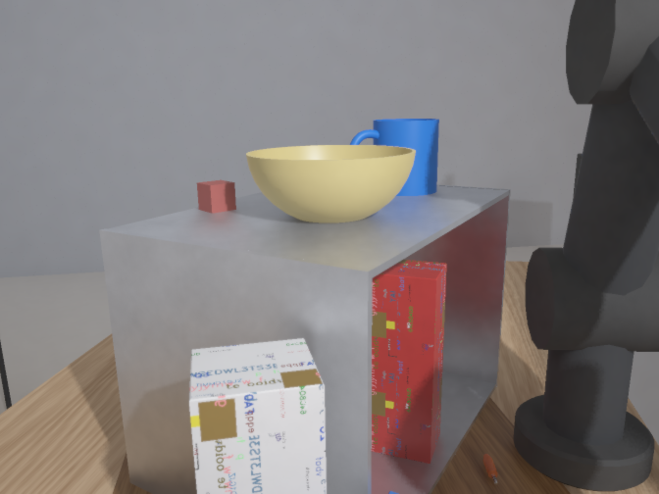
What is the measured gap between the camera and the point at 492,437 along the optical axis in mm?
640

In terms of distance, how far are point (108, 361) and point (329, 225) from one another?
51.0 centimetres

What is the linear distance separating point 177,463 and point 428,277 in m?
0.29

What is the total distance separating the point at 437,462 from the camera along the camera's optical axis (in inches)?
23.15

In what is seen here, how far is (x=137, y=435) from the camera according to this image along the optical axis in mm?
544

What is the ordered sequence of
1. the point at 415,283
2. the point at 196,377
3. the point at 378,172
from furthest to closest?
the point at 415,283, the point at 378,172, the point at 196,377

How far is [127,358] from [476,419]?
16.06 inches

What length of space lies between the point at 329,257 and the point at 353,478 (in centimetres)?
16.5

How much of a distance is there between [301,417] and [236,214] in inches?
10.94

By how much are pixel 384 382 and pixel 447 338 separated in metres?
0.22

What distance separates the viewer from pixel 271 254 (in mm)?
414

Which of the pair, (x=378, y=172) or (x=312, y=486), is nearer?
(x=312, y=486)

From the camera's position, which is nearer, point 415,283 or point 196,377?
point 196,377

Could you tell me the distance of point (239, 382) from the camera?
1.106 feet

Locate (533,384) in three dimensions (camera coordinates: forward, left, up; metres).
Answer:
(0.757, -0.274, -0.185)

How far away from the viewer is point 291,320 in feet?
1.35

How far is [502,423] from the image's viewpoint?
66.6cm

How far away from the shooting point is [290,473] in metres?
0.34

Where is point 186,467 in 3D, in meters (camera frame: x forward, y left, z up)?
(0.515, 0.132, -0.203)

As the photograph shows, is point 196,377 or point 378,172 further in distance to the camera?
point 378,172

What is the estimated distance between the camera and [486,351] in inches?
29.29

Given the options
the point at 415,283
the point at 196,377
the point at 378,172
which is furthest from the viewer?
the point at 415,283

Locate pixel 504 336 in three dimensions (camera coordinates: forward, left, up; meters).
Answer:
(0.909, -0.282, -0.145)
